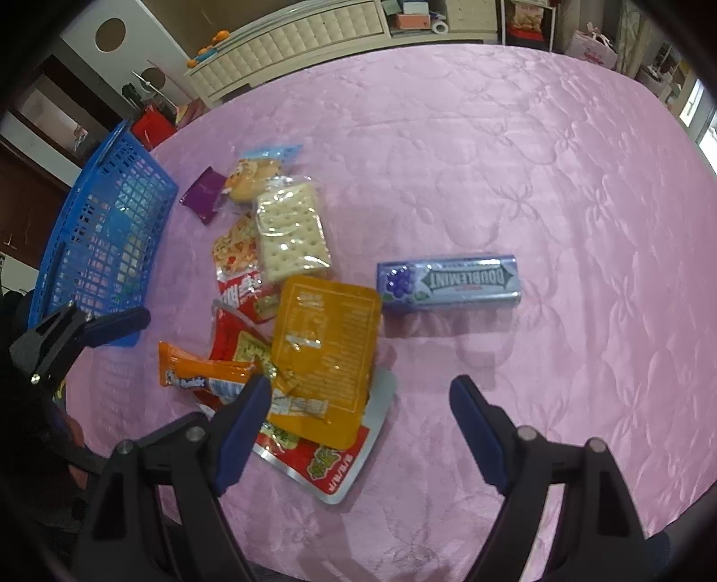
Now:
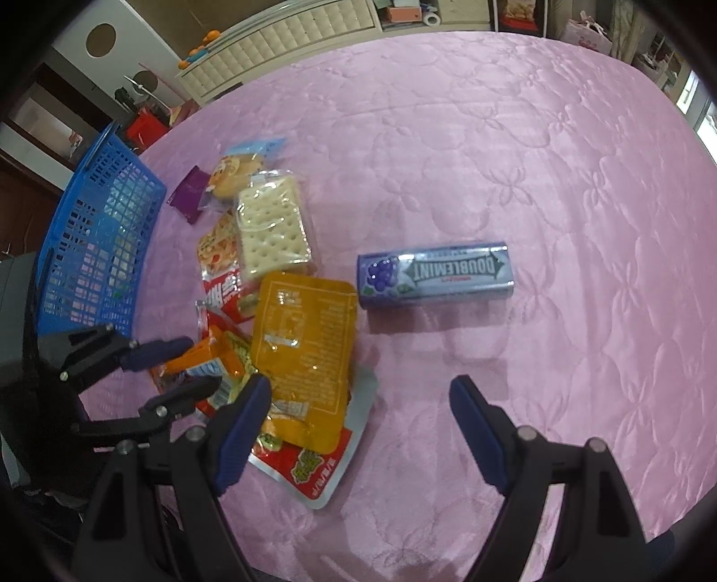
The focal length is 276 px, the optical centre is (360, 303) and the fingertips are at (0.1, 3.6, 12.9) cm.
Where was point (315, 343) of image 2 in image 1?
[336, 344]
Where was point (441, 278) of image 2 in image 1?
[455, 287]
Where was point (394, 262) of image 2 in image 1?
[412, 271]
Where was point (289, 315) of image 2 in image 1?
[311, 317]
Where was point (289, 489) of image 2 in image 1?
[305, 485]
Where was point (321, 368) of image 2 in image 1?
[342, 368]
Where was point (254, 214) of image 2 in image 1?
[274, 219]
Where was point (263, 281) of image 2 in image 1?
[285, 284]
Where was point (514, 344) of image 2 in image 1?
[518, 350]
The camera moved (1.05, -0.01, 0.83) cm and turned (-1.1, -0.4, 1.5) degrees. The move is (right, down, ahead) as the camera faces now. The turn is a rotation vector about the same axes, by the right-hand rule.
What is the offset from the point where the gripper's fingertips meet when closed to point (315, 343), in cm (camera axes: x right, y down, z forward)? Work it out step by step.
In image 1: (336, 344)
Lens distortion: small
Without the rotation = (336, 344) rotated by (1.1, 0.4, -1.5) degrees = (339, 339)
Parallax in x = 339 - 315 = 24 px
Pixels from centre = 339 - 360 = -21 px
Depth = (focal length · move right - pixels from centre · move ahead) / parallax = (276 · 1.05 - (-21) · 0.83) / 24 = (289.8 - (-17.43)) / 24 = 307.23 / 24 = 12.8 cm
Right of the camera = (x - centre x) · depth / focal length = (315 - 360) · 12.8 / 276 = -2.1 cm
Down from the camera = (y - centre y) · depth / focal length = (343 - 303) · 12.8 / 276 = 1.9 cm
Offset = (right, down, depth) - fingertips = (-2.1, 1.9, 12.8) - (0.1, 3.6, 12.9) = (-2.2, -1.7, -0.1) cm
Between the fingers? maybe
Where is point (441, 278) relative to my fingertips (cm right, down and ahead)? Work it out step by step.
In image 1: (455, 287)
Lens distortion: small
Without the rotation = (455, 287) rotated by (1.1, 0.4, -1.5) degrees = (457, 279)
Parallax in x = 457 - 441 = 16 px
Pixels from centre = 457 - 360 = 97 px
Depth = (focal length · move right - pixels from centre · move ahead) / parallax = (276 · 1.05 - 97 · 0.83) / 16 = (289.8 - 80.51) / 16 = 209.29 / 16 = 13.1 cm
Right of the camera ≈ 4.0 cm
Down from the camera ≈ -1.2 cm
Offset = (right, down, depth) - fingertips = (4.0, -1.2, 13.1) - (0.1, 3.6, 12.9) = (3.9, -4.8, 0.2) cm
Between the fingers? no
